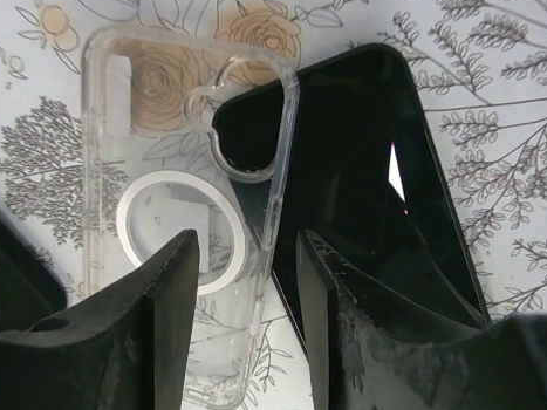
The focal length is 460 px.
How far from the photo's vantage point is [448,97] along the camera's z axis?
15.7cm

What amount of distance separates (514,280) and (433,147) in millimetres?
63

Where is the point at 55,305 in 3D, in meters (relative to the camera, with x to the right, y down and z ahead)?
(-0.098, 0.045, 0.202)

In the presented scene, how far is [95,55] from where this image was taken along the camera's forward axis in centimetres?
16.5

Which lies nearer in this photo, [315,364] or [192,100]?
[315,364]

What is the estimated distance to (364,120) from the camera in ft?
0.513

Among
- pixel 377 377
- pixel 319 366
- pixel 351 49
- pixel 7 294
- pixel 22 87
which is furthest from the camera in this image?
pixel 7 294

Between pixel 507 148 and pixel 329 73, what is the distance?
0.219ft

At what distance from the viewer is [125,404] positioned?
66 mm

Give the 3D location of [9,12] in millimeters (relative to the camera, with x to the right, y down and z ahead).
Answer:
(-99, -73, 163)

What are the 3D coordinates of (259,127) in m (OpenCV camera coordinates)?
(-0.005, -0.028, 0.161)

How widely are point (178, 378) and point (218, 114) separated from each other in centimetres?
9.0

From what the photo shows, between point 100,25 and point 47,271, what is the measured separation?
11.1 centimetres

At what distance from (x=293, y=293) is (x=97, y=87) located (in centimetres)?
11.0

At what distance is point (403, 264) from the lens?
0.172 metres

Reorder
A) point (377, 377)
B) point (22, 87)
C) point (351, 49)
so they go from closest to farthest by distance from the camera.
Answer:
1. point (377, 377)
2. point (351, 49)
3. point (22, 87)

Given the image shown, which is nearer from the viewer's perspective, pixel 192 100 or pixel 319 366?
pixel 319 366

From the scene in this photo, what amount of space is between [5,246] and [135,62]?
0.100m

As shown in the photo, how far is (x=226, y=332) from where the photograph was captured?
0.202m

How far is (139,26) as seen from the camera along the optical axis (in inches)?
6.29

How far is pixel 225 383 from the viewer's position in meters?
0.212

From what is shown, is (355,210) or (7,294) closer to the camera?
(355,210)

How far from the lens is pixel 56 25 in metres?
0.163
